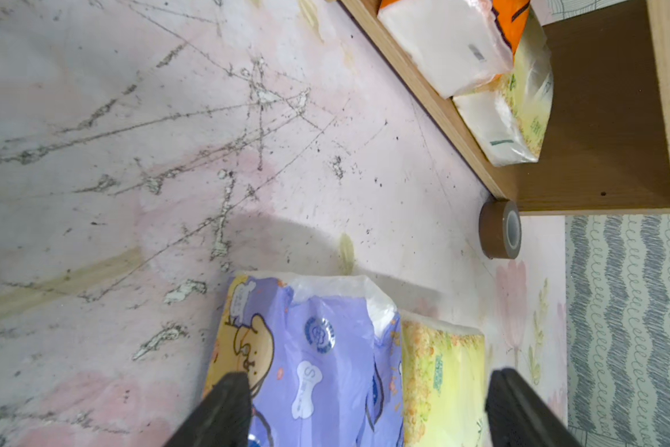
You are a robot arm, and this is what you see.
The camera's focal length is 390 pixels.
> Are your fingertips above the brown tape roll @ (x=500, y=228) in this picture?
no
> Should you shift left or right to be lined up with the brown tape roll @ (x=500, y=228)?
right
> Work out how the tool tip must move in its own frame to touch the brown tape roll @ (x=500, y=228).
right 13.1 cm; down 13.4 cm; forward 26.2 cm
